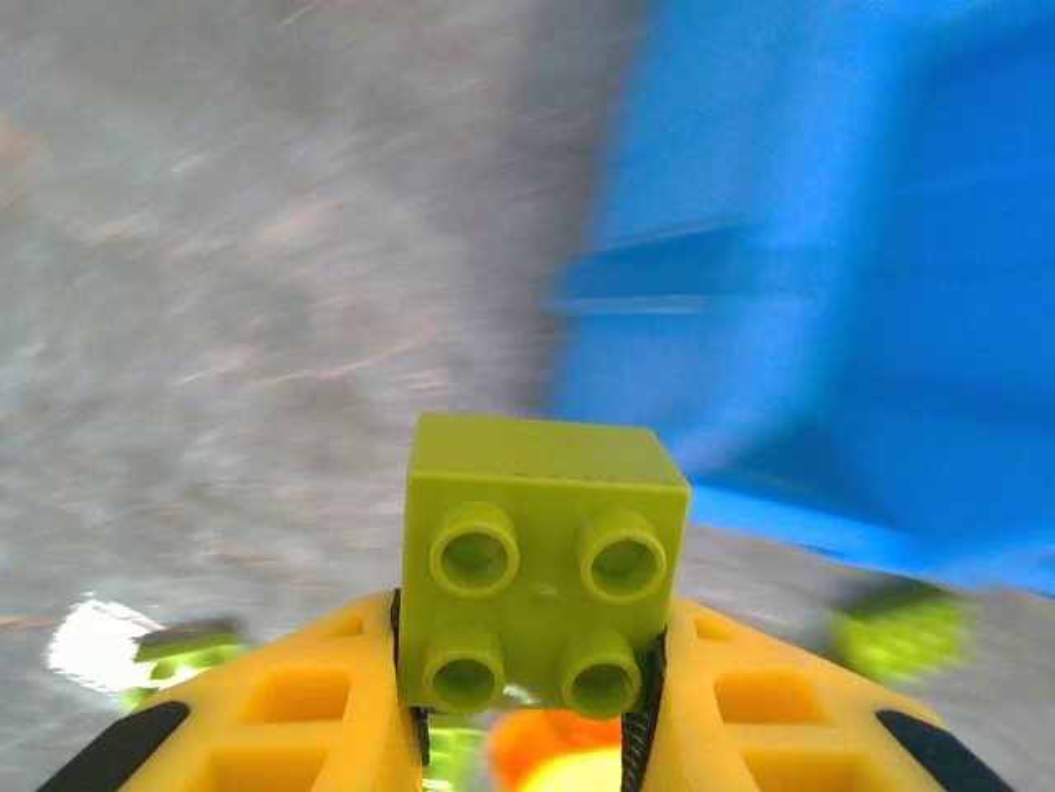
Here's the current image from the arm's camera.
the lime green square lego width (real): 3.2 centimetres
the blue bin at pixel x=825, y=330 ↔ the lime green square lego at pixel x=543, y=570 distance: 24.5 centimetres
